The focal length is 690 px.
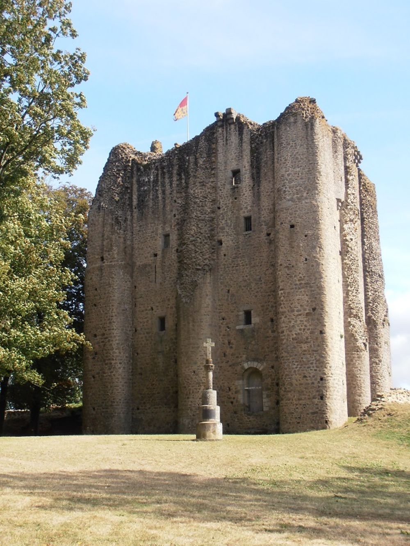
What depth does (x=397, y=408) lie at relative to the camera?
74.8ft

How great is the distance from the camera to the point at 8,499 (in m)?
10.7

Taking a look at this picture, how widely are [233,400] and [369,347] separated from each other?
25.4 feet

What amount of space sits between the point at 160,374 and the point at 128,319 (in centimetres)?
308

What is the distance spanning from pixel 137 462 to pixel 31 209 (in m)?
9.89

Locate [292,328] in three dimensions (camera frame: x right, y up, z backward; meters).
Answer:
(3.37, -2.15, -26.55)

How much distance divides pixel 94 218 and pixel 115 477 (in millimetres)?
21281

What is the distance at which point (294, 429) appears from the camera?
2558 centimetres

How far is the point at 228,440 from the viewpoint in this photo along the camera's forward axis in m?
20.2

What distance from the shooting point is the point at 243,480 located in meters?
13.7

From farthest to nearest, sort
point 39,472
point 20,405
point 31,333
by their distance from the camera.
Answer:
1. point 20,405
2. point 31,333
3. point 39,472

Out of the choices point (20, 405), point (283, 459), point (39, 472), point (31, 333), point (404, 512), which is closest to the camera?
point (404, 512)

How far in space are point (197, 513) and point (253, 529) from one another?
1.14 m

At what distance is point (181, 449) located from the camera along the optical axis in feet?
59.2

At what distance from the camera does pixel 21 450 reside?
17641 millimetres

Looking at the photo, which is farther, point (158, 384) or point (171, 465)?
point (158, 384)

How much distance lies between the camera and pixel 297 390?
25.9m

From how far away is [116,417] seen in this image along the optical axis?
30422mm

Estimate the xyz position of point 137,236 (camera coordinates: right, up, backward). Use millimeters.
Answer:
(-3217, 1721, -32906)

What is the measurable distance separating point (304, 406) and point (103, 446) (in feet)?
30.9

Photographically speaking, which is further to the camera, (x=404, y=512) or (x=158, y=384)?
(x=158, y=384)

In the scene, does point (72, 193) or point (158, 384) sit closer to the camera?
point (158, 384)

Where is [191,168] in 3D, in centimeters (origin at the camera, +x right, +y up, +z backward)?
(-63, 479, -3175)
